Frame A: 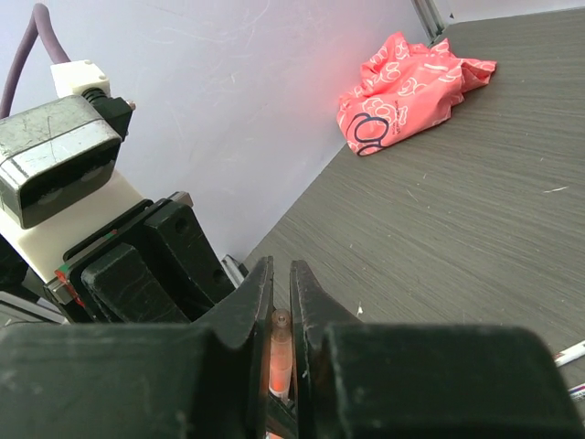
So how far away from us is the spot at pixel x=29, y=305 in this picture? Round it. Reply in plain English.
The spot at pixel x=29, y=305 appears at a camera distance of 65 cm.
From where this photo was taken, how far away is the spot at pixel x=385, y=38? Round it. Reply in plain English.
The spot at pixel x=385, y=38 lies at roughly 81 cm from the camera.
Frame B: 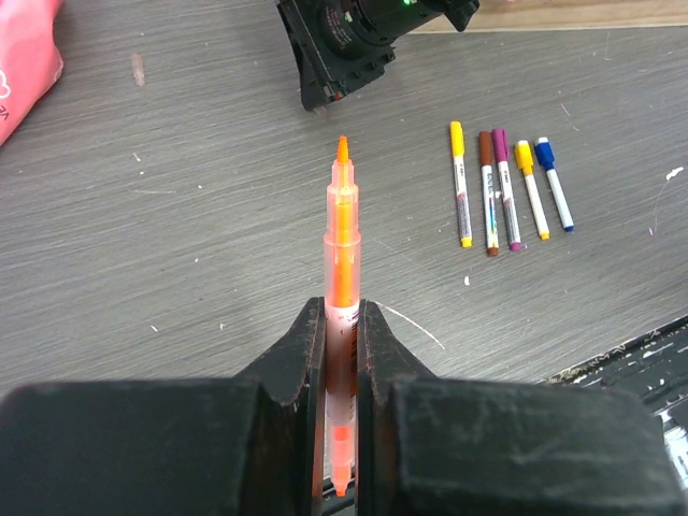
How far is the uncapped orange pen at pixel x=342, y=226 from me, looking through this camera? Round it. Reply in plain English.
The depth of the uncapped orange pen at pixel x=342, y=226 is 11 cm.
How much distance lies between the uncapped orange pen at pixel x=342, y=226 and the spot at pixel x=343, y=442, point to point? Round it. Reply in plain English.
The estimated distance from the spot at pixel x=343, y=442 to the uncapped orange pen at pixel x=342, y=226 is 8 cm.
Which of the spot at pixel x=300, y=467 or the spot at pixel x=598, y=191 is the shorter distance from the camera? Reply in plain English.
In this photo, of the spot at pixel x=300, y=467 and the spot at pixel x=598, y=191, the one closer to the camera is the spot at pixel x=300, y=467.
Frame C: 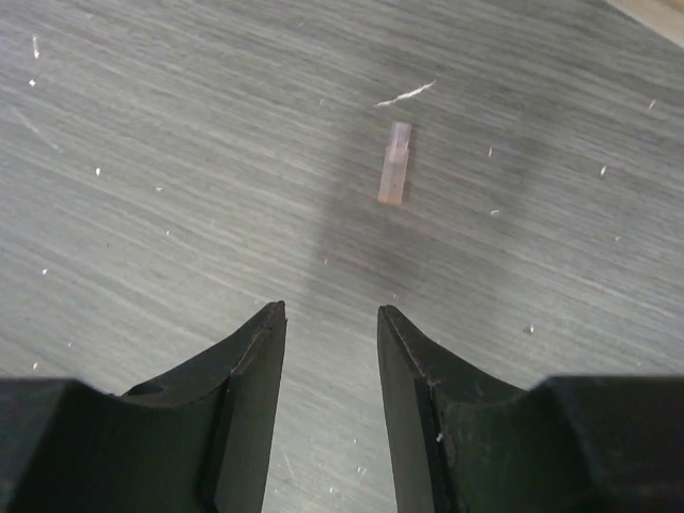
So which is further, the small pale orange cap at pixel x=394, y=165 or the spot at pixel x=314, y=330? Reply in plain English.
Measured from the camera, the farther of the small pale orange cap at pixel x=394, y=165 and the spot at pixel x=314, y=330 is the spot at pixel x=314, y=330.
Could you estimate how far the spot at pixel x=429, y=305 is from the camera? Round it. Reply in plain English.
Relative to the camera, the spot at pixel x=429, y=305 sits at a depth of 19 cm.
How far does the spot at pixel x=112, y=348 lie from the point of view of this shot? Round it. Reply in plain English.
The scene depth at the spot at pixel x=112, y=348 is 24 cm.
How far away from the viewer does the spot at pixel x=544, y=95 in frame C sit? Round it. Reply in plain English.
The distance between the lens and the spot at pixel x=544, y=95 in frame C is 16 cm.
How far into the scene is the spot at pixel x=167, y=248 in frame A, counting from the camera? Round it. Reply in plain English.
Seen from the camera, the spot at pixel x=167, y=248 in frame A lies at a depth of 17 cm.
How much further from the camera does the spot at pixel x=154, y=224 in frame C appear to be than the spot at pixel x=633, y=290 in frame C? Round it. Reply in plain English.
The spot at pixel x=154, y=224 in frame C sits deeper in the scene than the spot at pixel x=633, y=290 in frame C, by 5 cm.
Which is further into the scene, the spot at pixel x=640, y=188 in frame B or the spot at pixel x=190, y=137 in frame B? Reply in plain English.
From the camera's viewpoint, the farther of the spot at pixel x=640, y=188 in frame B and the spot at pixel x=190, y=137 in frame B is the spot at pixel x=640, y=188 in frame B.
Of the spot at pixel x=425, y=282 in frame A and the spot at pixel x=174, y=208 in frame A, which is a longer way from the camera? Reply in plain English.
Of the spot at pixel x=425, y=282 in frame A and the spot at pixel x=174, y=208 in frame A, the more distant from the viewpoint is the spot at pixel x=425, y=282 in frame A.
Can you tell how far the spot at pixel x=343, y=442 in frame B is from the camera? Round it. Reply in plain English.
Measured from the camera, the spot at pixel x=343, y=442 in frame B is 15 cm away.
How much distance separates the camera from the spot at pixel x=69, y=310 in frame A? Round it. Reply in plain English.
The spot at pixel x=69, y=310 in frame A appears at a camera distance of 16 cm.
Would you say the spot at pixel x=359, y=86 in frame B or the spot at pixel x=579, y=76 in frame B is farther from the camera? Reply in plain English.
Between the spot at pixel x=359, y=86 in frame B and the spot at pixel x=579, y=76 in frame B, the object deeper in the scene is the spot at pixel x=579, y=76 in frame B.
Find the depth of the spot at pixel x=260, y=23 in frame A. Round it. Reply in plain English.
The spot at pixel x=260, y=23 in frame A sits 68 cm from the camera.
